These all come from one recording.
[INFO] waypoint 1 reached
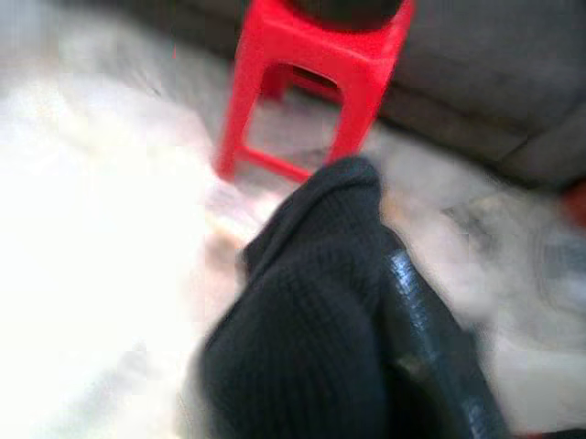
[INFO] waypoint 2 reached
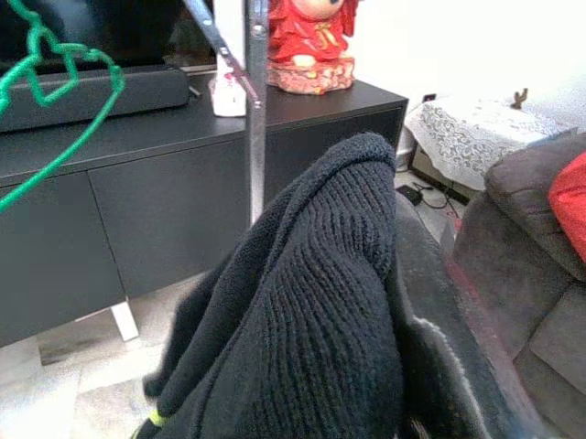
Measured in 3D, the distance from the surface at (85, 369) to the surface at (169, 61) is 733mm.
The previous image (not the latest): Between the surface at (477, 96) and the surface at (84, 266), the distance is 1012mm.
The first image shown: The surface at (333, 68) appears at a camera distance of 669mm.
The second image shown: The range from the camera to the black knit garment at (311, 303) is 55mm.
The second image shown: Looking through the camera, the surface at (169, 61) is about 835mm away.
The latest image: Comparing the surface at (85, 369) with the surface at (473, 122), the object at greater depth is the surface at (473, 122).
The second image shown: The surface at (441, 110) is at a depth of 1478mm.
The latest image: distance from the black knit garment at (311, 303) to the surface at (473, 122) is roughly 1540mm
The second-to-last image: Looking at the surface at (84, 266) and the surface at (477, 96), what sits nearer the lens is the surface at (84, 266).
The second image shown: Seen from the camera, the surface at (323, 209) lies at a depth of 64mm.
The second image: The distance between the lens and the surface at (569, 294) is 621mm.
